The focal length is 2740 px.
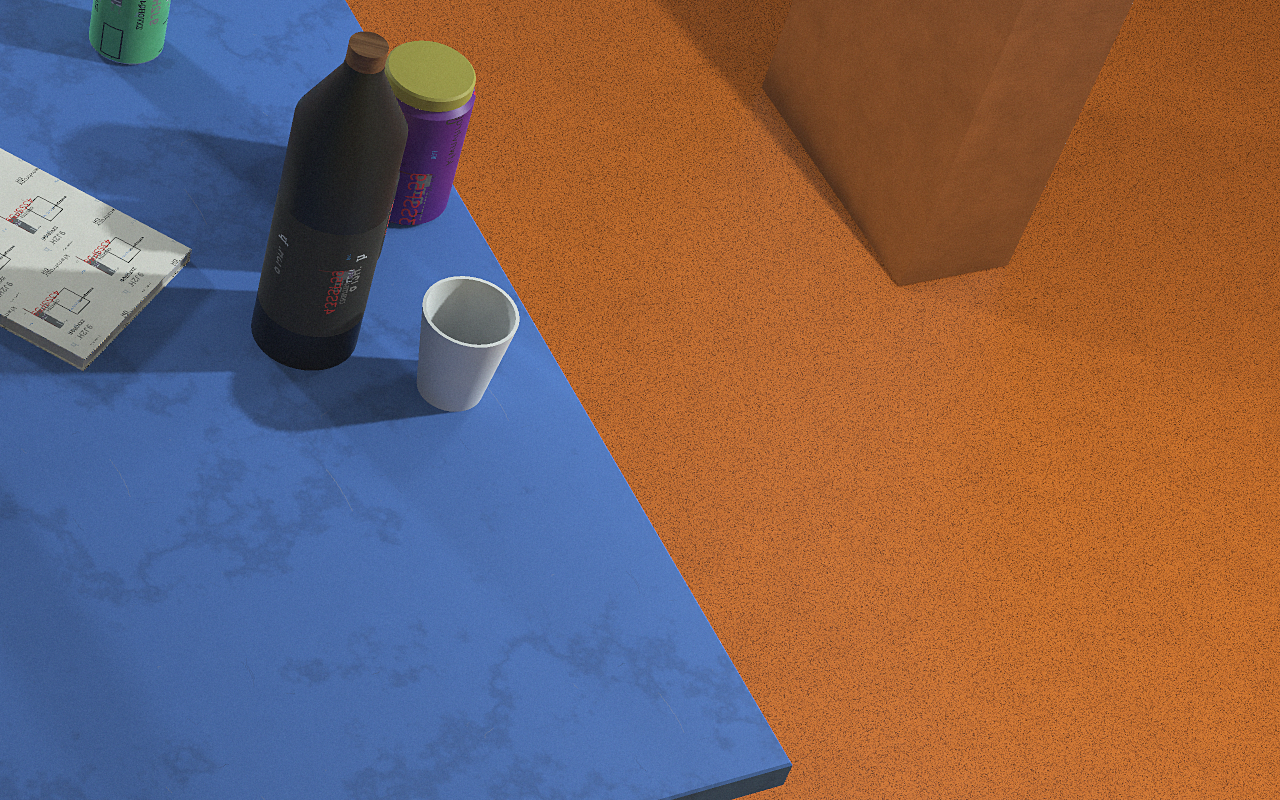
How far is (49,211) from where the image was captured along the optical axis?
2.262 metres

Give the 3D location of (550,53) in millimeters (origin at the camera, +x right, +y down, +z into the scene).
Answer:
(-122, -471, 3732)

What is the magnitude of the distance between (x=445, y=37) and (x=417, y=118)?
144.6 cm

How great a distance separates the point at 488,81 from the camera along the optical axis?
12.009ft

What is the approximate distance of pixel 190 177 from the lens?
92.51 inches

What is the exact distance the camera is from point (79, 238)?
2.249 m

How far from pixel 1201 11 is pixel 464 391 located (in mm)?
2278

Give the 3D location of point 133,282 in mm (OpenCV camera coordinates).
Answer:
(-412, -96, 2230)

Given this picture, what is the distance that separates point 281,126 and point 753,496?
1.020m

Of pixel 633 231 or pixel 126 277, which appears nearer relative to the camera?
pixel 126 277

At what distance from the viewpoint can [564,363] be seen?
3337mm

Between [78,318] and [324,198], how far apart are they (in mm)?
244

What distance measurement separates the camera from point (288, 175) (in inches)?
83.05

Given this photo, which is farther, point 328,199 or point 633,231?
point 633,231

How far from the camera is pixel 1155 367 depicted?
3.598 m

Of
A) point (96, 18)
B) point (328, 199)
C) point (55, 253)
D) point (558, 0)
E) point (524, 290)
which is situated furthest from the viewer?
point (558, 0)

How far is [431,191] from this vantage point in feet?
7.697
